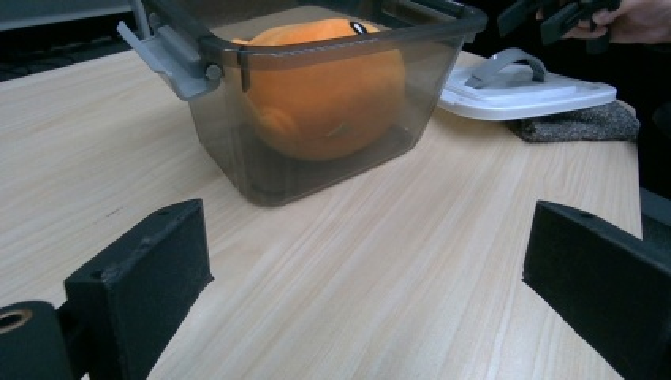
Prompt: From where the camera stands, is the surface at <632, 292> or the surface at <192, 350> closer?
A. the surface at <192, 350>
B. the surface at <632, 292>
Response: B. the surface at <632, 292>

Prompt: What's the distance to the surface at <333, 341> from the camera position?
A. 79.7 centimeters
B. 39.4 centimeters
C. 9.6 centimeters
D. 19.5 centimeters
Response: D. 19.5 centimeters

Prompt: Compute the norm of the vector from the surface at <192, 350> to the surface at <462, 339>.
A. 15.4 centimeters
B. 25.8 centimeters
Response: A. 15.4 centimeters

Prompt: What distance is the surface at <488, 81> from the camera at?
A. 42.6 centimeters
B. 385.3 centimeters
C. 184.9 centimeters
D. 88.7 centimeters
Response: A. 42.6 centimeters

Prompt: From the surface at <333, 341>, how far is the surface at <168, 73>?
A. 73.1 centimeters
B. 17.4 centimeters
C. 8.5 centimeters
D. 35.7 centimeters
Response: B. 17.4 centimeters

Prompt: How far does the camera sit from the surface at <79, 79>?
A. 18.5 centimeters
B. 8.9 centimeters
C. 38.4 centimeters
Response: C. 38.4 centimeters

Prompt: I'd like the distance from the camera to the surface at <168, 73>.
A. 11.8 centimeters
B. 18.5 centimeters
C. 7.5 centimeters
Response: B. 18.5 centimeters

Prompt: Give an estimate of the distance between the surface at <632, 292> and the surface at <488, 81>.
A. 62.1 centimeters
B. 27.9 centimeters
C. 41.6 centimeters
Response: C. 41.6 centimeters

